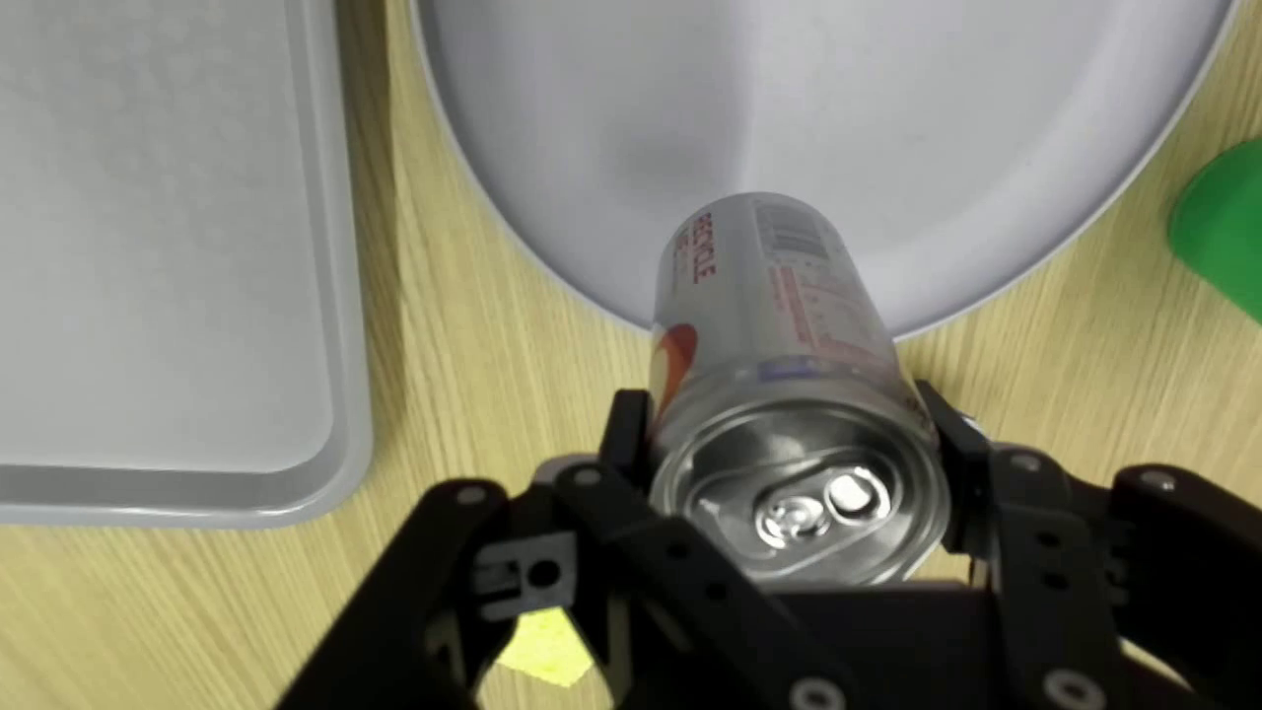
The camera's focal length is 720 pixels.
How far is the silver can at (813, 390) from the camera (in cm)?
14.1
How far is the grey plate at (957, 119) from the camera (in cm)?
25.9
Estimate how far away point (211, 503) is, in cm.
31.2
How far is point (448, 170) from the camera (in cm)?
26.0
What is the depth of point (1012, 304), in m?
0.309
